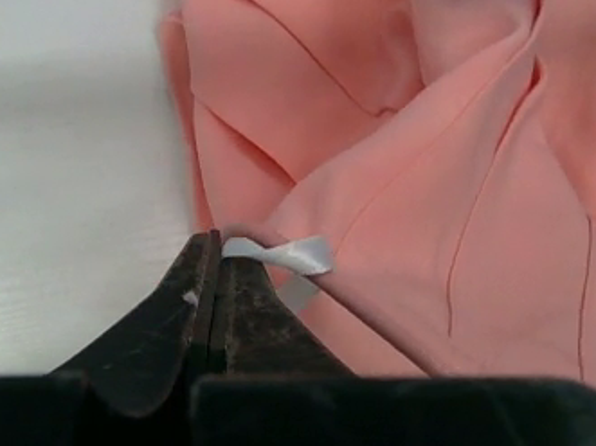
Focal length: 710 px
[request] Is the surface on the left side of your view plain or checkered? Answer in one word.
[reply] Plain
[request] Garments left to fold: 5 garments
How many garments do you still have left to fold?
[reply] You have 5 garments left to fold.
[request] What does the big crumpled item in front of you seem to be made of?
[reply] It seems to be made of soft, thin fabric.
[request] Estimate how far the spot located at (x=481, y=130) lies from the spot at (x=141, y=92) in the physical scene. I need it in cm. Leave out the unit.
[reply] 13.8
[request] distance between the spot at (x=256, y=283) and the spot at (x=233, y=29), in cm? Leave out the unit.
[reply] 20.0
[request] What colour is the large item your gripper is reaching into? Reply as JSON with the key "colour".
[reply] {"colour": "pink"}
